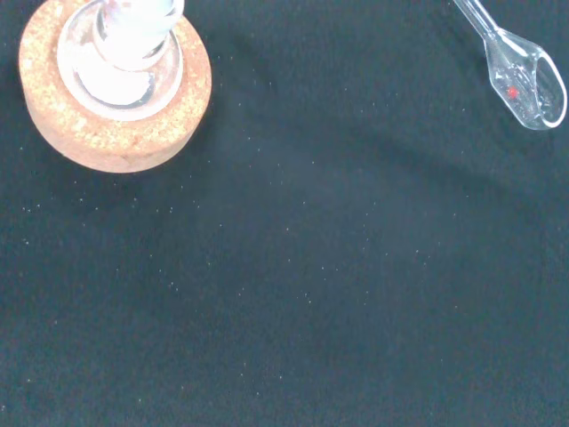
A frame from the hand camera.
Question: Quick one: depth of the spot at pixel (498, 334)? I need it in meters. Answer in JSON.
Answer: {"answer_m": 0.315}

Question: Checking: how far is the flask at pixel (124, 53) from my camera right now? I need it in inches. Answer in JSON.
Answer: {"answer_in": 8.6}

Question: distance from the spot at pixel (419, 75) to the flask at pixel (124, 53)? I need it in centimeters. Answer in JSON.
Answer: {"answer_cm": 18.5}

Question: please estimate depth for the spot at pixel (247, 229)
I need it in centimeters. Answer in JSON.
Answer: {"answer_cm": 27.0}

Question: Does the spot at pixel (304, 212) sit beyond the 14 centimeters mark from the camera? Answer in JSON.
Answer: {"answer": true}

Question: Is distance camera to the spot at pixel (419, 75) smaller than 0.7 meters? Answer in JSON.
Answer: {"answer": true}

